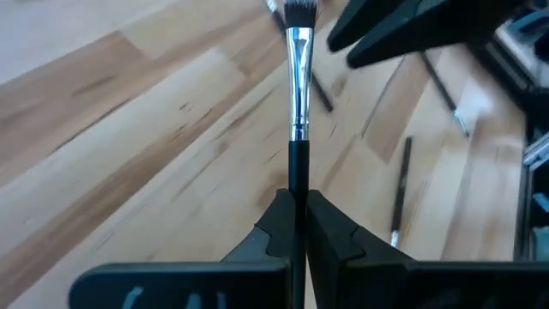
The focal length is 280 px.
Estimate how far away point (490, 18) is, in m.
0.139
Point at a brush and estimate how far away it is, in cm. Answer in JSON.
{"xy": [319, 89], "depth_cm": 24.7}
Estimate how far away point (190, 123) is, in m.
0.184
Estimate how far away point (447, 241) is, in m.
0.260
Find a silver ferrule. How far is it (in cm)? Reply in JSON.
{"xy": [298, 34], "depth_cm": 9.4}
